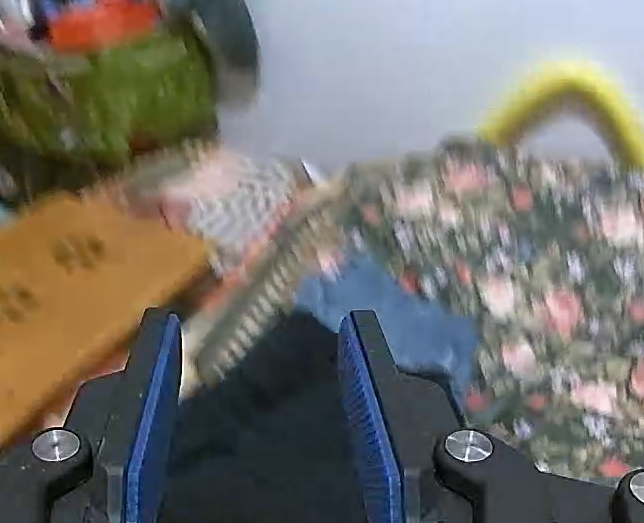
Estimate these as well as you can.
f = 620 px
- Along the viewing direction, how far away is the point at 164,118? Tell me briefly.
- Approximately 1.55 meters.
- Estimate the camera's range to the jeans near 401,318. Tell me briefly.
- 0.61 meters or so.
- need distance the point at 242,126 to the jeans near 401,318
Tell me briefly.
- Approximately 1.34 meters.
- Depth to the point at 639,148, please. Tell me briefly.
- Looks like 1.30 meters.
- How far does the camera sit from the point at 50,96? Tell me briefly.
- Somewhere near 1.47 meters.
